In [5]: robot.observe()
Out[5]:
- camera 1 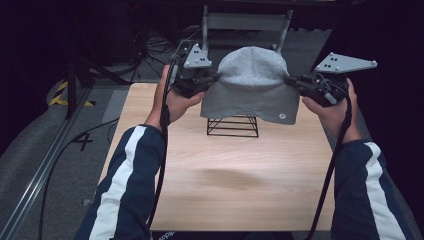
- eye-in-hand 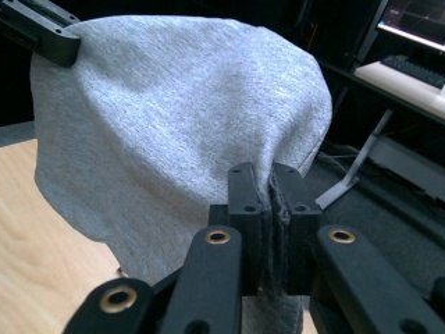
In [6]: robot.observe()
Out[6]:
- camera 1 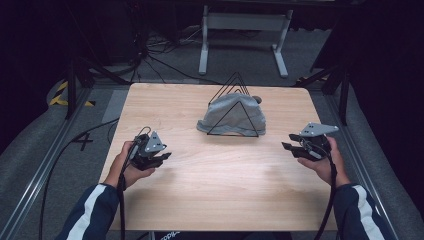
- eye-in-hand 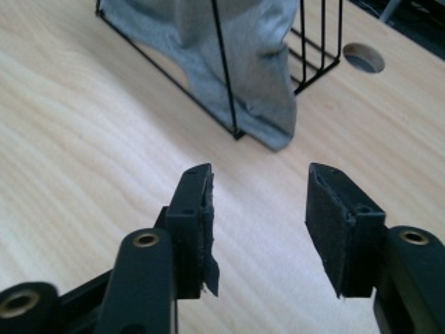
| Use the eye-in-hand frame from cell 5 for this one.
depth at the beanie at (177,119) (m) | 0.170 |
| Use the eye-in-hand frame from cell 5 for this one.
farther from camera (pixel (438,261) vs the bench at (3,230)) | pixel (438,261) |
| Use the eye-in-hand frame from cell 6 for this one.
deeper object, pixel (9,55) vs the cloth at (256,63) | pixel (9,55) |
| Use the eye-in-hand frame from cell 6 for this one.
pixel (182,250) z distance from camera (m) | 0.074 |
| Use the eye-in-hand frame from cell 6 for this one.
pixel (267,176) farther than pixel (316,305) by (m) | 0.044 |
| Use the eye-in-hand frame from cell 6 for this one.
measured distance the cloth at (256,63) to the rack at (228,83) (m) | 0.031 |
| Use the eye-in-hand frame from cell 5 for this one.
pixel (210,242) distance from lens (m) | 0.068 |
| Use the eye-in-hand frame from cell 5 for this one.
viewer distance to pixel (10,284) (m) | 0.382 |
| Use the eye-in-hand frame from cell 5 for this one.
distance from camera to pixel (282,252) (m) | 0.082 |
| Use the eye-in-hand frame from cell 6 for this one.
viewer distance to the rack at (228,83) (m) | 0.234 |
